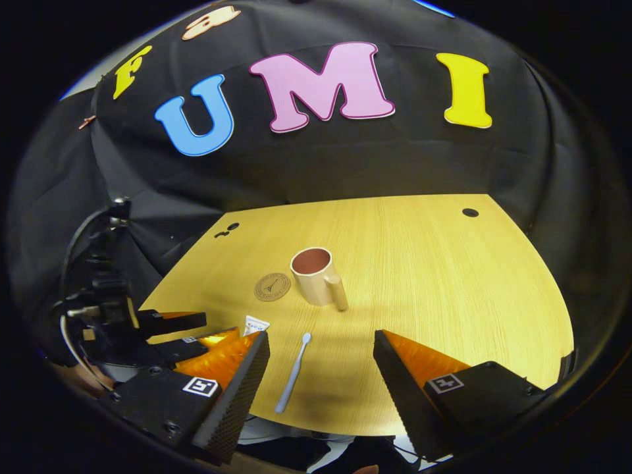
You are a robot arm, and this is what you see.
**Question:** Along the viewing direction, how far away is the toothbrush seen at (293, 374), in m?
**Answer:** about 0.276 meters

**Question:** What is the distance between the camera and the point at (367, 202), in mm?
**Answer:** about 675 millimeters

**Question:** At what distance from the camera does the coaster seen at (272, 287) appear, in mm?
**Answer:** about 464 millimeters

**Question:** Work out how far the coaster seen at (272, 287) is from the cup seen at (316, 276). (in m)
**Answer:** about 0.169 meters

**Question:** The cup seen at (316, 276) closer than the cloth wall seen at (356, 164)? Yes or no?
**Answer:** yes

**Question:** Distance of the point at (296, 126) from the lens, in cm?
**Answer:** about 52.8 centimeters

